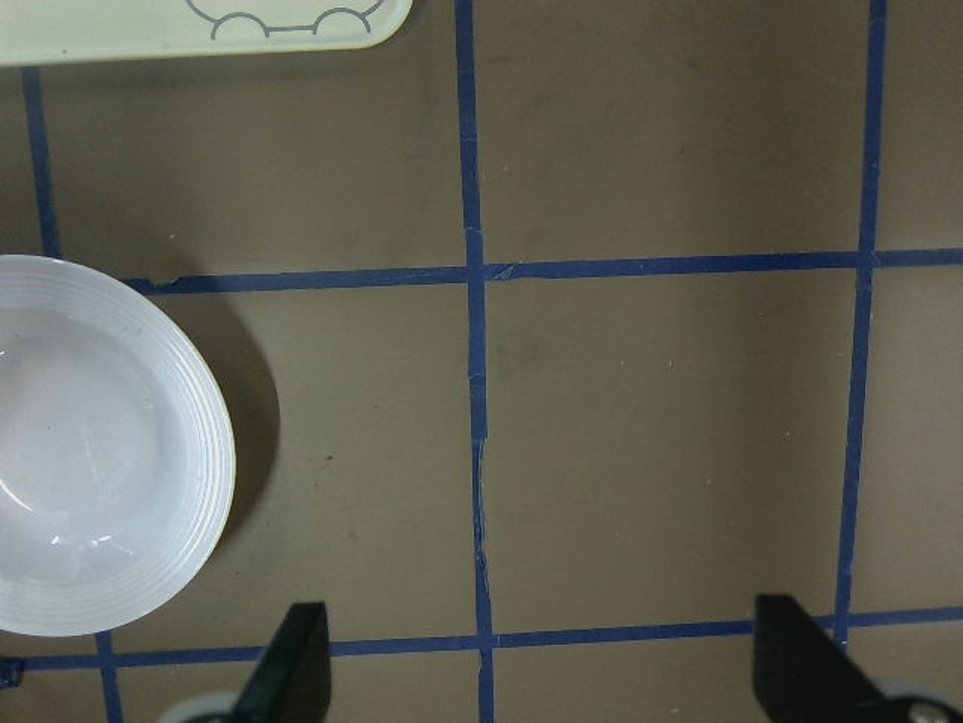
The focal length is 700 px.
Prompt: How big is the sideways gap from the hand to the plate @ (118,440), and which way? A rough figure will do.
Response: Left by 23 cm.

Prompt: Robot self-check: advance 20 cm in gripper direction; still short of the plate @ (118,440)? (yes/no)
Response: Yes.

